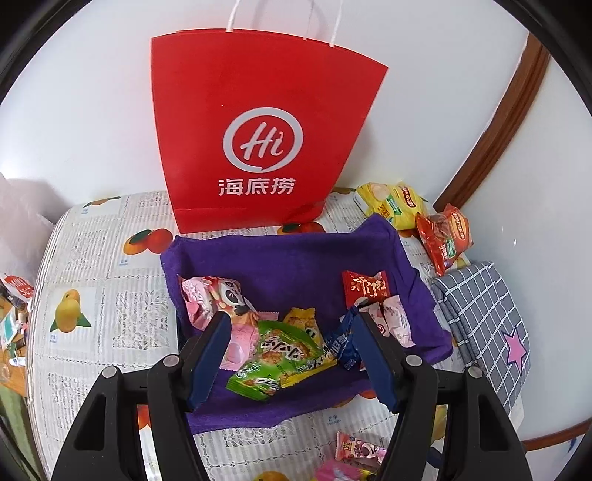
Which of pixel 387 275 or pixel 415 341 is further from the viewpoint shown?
pixel 387 275

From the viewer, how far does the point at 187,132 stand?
18.1 centimetres

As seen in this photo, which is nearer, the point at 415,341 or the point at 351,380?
the point at 351,380

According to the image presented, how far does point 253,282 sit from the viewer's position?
0.939 feet

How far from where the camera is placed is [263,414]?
0.171 meters

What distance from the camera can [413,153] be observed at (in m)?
0.421

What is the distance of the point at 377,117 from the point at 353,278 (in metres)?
0.291

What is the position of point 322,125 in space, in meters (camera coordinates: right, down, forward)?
(0.032, -0.140, 0.212)

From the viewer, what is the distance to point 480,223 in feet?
1.593

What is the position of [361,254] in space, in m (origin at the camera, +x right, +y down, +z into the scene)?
(0.107, -0.004, 0.342)

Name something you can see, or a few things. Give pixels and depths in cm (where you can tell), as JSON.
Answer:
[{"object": "red paper bag", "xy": [255, 125], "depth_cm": 19.4}, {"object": "purple cloth basket", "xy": [296, 259], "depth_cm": 31.4}, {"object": "fruit-print tablecloth", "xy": [92, 281]}, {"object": "grey checked cloth", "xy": [481, 310], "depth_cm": 31.5}]

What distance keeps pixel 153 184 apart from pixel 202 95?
0.249 meters

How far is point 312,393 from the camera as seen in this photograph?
202 mm

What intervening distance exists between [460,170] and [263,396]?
707 millimetres

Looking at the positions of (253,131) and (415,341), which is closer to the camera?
(253,131)

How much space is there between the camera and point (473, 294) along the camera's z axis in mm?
335

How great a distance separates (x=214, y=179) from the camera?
0.243 m

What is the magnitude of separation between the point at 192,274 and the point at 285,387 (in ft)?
0.559
